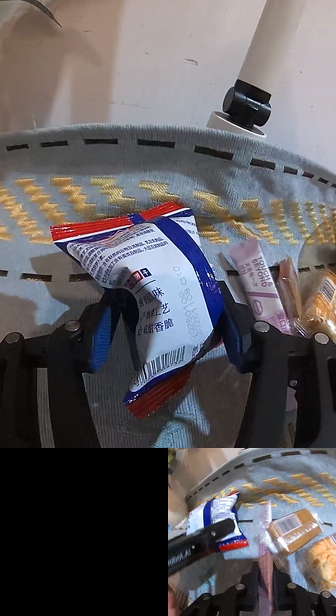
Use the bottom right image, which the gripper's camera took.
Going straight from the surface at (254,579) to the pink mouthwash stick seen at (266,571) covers 1.5 cm.
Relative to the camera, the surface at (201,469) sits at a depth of 23.4 cm.
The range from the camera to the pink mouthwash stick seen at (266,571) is 9.6 cm.
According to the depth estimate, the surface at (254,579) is 8.6 cm from the camera.
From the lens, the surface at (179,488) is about 28.4 cm away.
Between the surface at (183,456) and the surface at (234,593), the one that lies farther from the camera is the surface at (183,456).
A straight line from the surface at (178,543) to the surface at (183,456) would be 25.7 cm long.
